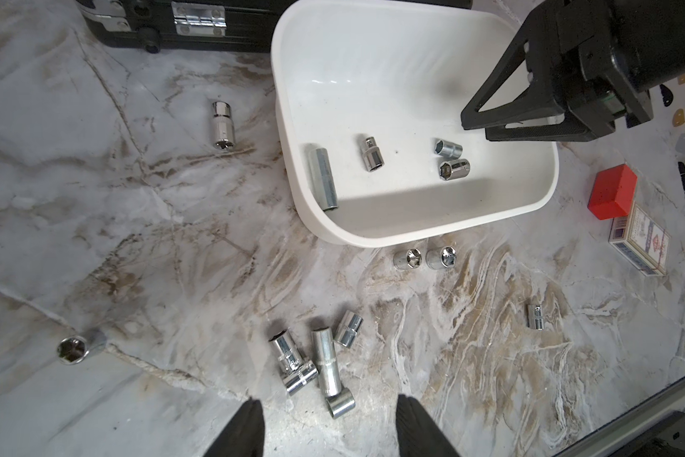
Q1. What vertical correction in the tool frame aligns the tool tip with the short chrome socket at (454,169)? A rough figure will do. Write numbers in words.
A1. Three centimetres up.

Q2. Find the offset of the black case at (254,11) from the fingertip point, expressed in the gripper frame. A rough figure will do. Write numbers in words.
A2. Five centimetres to the left, fourteen centimetres up, eighteen centimetres forward.

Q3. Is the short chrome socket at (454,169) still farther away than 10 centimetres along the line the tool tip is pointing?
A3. Yep.

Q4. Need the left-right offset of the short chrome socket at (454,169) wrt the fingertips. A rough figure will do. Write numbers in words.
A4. Twelve centimetres to the right.

